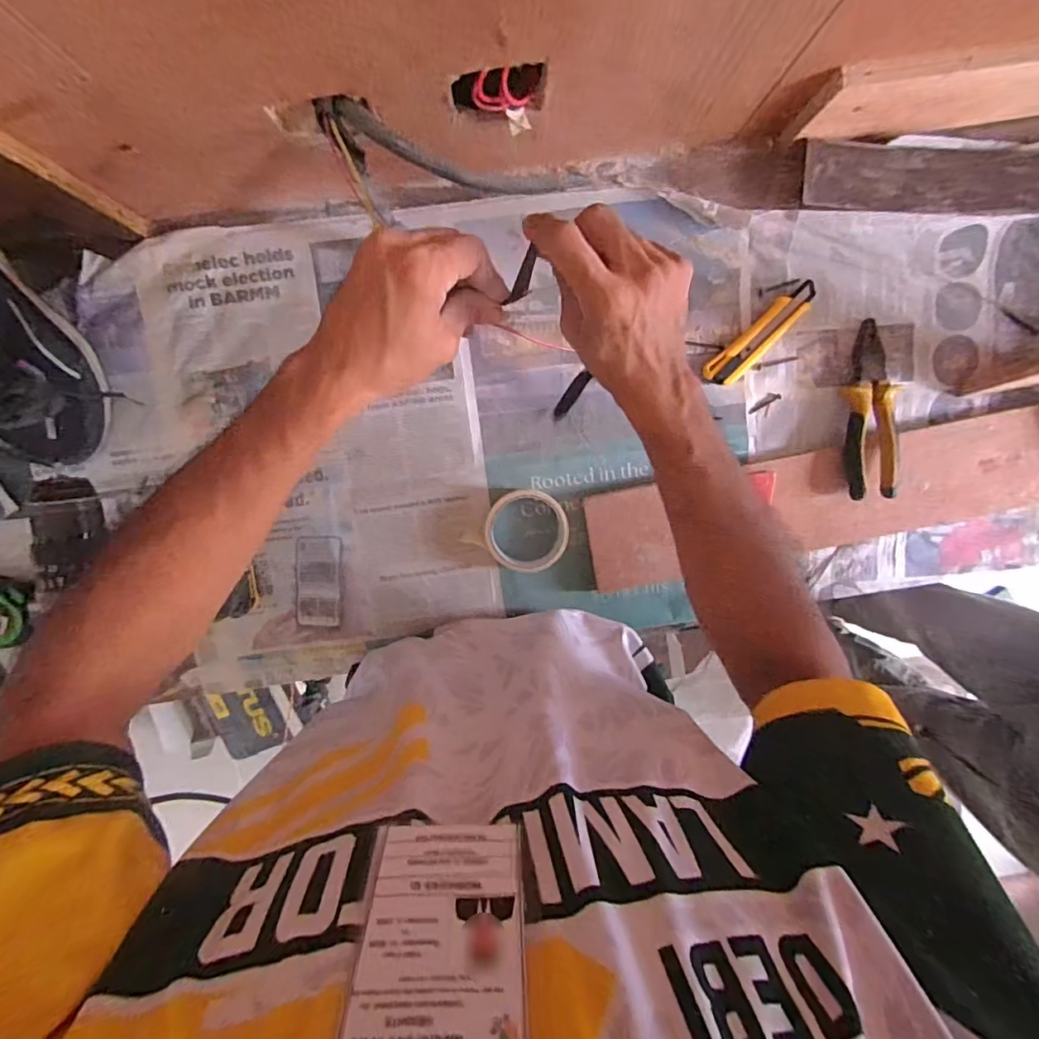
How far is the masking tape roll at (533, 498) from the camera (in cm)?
58.7
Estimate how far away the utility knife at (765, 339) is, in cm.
57.2
